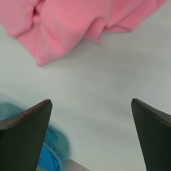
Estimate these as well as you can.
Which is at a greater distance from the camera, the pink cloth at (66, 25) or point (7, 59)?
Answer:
Point (7, 59)
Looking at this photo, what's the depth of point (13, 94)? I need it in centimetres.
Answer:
47 cm
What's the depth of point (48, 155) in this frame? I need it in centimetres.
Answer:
46 cm
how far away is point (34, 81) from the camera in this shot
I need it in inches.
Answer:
15 in
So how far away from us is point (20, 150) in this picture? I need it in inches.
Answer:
4 in
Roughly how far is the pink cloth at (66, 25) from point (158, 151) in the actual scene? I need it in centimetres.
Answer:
17 cm
